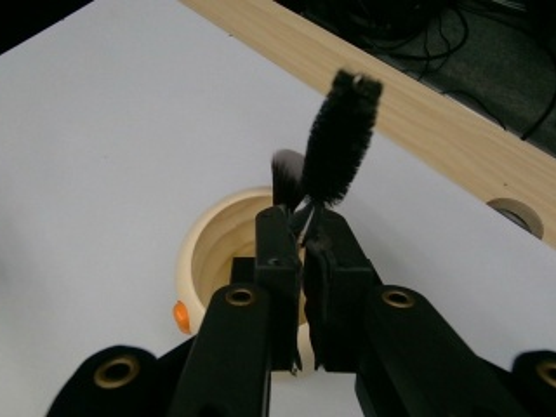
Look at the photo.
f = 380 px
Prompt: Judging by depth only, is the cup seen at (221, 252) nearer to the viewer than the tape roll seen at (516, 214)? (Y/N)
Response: Y

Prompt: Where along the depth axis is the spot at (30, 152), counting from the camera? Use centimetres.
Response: That's 38.0 cm.

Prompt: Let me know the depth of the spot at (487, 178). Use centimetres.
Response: The depth is 35.4 cm.

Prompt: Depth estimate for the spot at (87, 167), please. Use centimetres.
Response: Roughly 36.3 cm.

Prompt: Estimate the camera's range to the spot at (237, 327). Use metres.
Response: Depth: 0.062 m.

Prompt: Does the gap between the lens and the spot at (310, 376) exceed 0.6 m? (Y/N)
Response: N

